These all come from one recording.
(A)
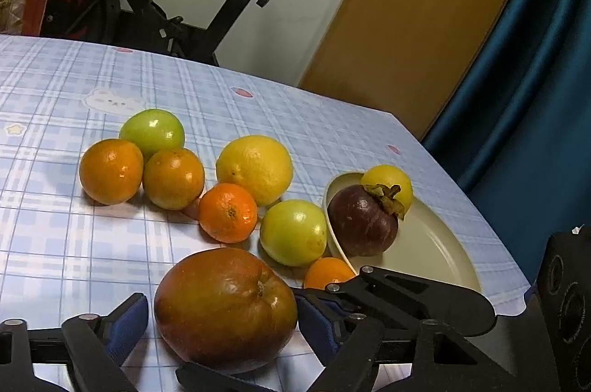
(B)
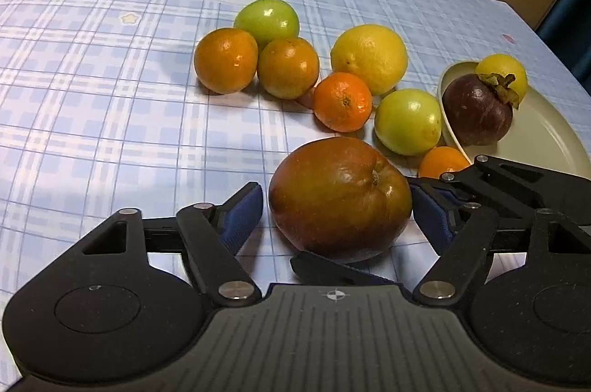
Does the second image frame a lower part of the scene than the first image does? Yes.
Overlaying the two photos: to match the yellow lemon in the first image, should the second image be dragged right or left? Left.
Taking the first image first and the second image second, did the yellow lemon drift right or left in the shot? Right.
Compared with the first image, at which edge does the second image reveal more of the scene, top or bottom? Bottom.
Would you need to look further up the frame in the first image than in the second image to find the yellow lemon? No.
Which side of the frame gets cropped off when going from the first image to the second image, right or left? Right.
